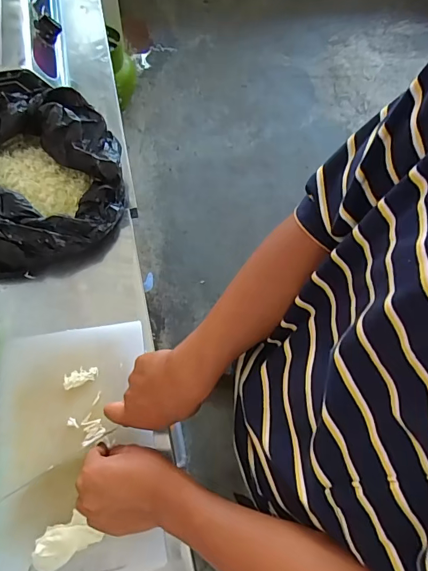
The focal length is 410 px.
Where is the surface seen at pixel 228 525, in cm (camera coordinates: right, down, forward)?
(1.0, 21.6, 39.4)

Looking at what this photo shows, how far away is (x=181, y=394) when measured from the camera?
0.433 m

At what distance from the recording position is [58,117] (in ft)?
1.973

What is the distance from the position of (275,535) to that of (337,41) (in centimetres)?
213.8

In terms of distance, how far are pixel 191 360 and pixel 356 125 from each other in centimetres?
164.2

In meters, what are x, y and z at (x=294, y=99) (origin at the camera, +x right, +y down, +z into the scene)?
(0.337, -0.807, 1.765)

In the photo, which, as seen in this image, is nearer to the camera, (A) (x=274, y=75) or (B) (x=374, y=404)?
(B) (x=374, y=404)

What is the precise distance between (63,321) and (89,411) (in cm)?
13.7

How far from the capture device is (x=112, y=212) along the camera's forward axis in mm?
651

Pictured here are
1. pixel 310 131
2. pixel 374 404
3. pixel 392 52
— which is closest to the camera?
pixel 374 404

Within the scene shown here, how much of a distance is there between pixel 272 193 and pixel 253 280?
1233 millimetres

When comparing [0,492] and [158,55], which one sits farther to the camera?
[158,55]

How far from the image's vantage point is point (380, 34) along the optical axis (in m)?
1.996

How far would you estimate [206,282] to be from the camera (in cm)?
146.7

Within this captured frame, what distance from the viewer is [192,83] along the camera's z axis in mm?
1782

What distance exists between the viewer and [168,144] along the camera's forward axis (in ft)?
5.369

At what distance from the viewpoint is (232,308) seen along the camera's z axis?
428 mm

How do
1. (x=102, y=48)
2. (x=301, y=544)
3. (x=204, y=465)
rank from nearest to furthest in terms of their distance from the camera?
(x=301, y=544), (x=102, y=48), (x=204, y=465)

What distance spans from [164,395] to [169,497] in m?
0.097

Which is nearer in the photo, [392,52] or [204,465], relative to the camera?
[204,465]

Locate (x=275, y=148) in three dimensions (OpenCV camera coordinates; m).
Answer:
(0.241, -0.566, 1.682)

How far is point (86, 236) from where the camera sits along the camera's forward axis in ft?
1.997

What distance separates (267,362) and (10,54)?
2.294 ft
